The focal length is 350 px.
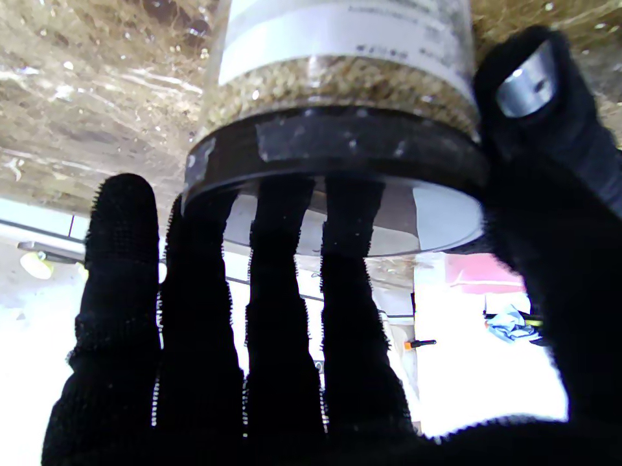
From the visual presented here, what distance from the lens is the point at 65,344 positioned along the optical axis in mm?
526

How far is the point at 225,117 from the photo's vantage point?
0.264ft

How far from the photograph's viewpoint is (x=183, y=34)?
0.157 meters

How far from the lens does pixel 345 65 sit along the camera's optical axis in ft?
0.241

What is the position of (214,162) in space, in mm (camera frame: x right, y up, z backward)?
(-22, 16, -80)

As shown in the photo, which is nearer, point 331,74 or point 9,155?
point 331,74

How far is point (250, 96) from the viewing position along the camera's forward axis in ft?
0.257

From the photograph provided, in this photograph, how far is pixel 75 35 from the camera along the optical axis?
6.30 inches

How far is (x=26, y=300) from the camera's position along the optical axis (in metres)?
0.503

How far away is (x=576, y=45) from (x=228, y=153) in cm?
16.2

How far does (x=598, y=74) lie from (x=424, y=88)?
0.494 ft

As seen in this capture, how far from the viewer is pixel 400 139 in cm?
7.2

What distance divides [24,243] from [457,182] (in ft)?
2.120

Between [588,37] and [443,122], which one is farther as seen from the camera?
[588,37]

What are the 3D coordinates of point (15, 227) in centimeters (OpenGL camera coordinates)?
(-44.5, 0.8, -50.1)

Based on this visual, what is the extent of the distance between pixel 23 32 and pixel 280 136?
17.4 centimetres

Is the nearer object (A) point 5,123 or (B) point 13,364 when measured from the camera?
(A) point 5,123

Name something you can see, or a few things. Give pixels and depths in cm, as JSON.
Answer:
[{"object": "black lid", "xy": [331, 155], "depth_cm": 7.0}]
